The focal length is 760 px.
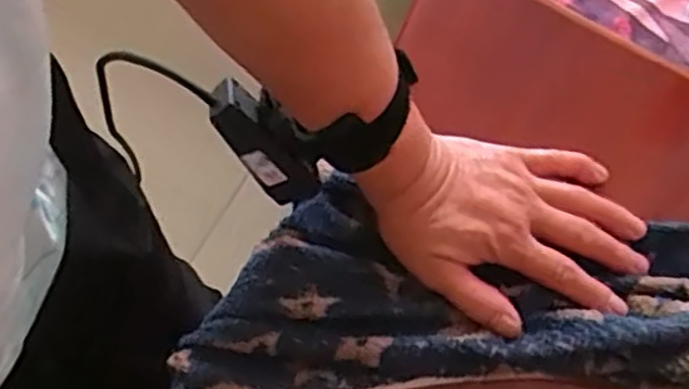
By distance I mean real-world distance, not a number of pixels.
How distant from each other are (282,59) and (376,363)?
0.553ft

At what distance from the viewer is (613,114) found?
515mm

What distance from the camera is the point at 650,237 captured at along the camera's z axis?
42.8 centimetres

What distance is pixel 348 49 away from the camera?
12.29 inches

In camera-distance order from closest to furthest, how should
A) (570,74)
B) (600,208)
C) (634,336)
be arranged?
1. (634,336)
2. (600,208)
3. (570,74)

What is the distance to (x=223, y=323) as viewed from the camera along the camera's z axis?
1.363ft

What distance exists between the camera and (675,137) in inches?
19.78

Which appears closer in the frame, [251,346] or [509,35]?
[251,346]

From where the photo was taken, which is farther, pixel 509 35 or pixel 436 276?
pixel 509 35

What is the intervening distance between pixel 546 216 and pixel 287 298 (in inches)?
5.86

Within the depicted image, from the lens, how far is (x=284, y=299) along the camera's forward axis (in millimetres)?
414

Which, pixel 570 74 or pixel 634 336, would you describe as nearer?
pixel 634 336

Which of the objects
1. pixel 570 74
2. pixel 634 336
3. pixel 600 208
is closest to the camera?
pixel 634 336

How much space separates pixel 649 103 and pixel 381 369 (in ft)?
0.85

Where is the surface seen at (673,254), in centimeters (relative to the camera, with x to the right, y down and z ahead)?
(18.6, 3.4, 42.4)

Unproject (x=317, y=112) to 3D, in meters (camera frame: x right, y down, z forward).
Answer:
(-0.012, -0.037, 0.345)

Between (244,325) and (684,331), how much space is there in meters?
0.23

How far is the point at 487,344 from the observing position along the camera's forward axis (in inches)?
15.39

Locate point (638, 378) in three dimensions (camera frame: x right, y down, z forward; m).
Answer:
(0.155, 0.097, 0.394)

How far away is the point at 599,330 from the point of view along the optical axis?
0.39m

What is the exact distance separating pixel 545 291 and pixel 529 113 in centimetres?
17.8

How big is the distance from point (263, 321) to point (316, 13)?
0.601 feet

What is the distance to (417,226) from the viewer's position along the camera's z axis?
39.7cm
